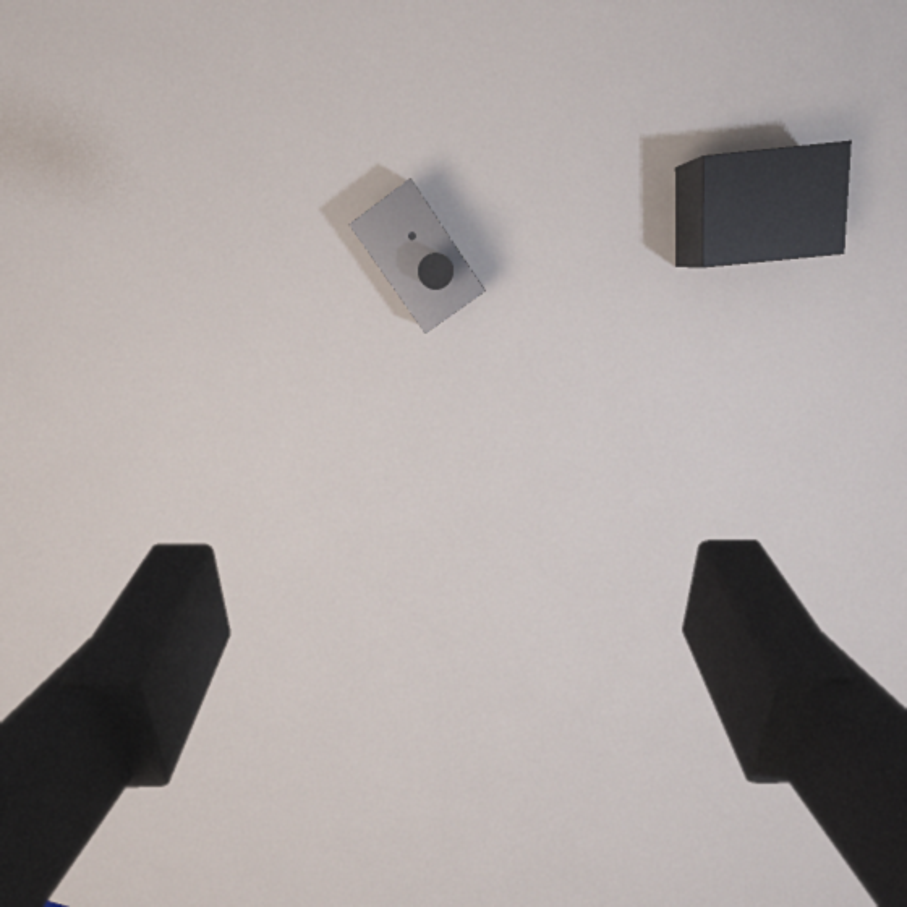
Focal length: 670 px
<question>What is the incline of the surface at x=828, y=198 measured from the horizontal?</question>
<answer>0°.</answer>
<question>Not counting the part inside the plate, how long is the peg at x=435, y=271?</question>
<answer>2.4 centimetres.</answer>
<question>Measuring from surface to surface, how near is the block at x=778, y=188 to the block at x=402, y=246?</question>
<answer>12.6 centimetres.</answer>
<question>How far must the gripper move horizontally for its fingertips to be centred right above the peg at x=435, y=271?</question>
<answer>5.2 centimetres.</answer>
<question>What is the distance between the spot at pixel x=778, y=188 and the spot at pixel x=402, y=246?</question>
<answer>21.8 centimetres.</answer>
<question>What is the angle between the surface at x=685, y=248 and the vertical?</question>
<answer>0°.</answer>
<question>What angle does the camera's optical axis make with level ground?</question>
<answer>74°.</answer>
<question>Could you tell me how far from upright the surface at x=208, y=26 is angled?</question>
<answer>90°.</answer>
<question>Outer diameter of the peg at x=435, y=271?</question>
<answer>2.1 centimetres.</answer>
